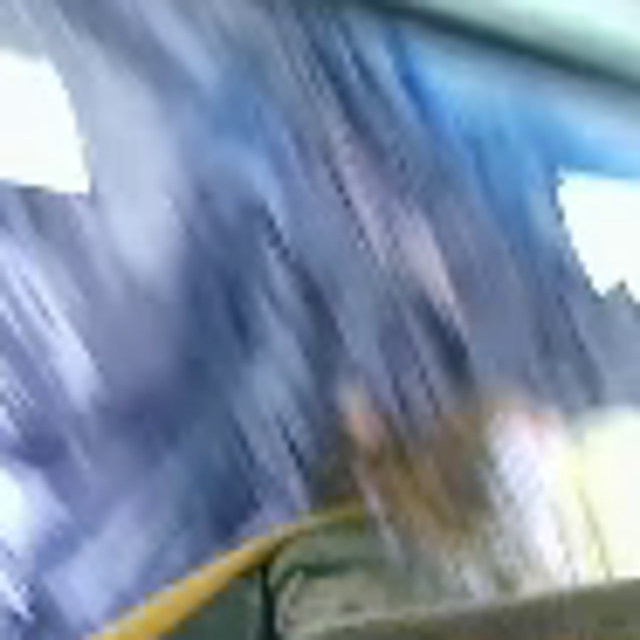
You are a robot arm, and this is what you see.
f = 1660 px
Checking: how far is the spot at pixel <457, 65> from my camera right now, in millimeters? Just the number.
1007
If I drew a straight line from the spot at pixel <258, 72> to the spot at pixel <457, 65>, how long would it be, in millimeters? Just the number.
180
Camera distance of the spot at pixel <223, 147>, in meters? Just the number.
0.817
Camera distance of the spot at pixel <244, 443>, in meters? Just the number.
0.711
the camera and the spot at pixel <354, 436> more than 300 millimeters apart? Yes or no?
Yes.
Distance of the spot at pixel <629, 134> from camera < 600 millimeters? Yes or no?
No.
